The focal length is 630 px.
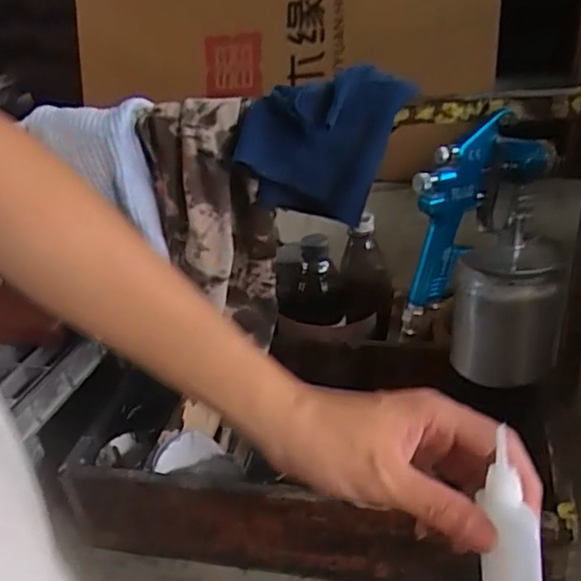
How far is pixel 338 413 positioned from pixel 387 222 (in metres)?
0.813

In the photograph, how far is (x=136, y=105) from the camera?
1.881ft

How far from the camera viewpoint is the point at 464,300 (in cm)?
57.4

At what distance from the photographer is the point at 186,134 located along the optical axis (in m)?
0.560

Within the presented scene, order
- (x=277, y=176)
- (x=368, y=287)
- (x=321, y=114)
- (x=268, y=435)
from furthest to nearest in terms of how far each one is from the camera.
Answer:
(x=368, y=287), (x=277, y=176), (x=321, y=114), (x=268, y=435)

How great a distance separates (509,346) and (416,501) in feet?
1.030

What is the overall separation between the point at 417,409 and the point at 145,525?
39.6 cm

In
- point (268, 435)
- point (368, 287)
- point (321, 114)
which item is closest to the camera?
point (268, 435)

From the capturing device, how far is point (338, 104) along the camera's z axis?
484 millimetres

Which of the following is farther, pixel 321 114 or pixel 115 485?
pixel 115 485

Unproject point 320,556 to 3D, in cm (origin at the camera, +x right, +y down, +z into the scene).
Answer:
(2.8, 25.1, 58.2)

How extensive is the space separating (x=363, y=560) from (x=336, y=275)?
33.1 centimetres

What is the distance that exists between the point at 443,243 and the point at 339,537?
27.5cm

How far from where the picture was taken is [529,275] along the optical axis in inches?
21.26

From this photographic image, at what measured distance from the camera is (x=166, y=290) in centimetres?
34.7

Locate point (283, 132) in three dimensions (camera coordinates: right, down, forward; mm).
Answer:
(-6, -134, 542)

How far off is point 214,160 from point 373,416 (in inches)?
11.97

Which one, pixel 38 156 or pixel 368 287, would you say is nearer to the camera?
pixel 38 156

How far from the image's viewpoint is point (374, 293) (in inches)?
29.29

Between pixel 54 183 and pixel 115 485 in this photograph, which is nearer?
pixel 54 183

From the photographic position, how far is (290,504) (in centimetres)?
54.7

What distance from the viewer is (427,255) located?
521 mm

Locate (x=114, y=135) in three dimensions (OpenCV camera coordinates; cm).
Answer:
(-16.2, -14.2, 58.2)
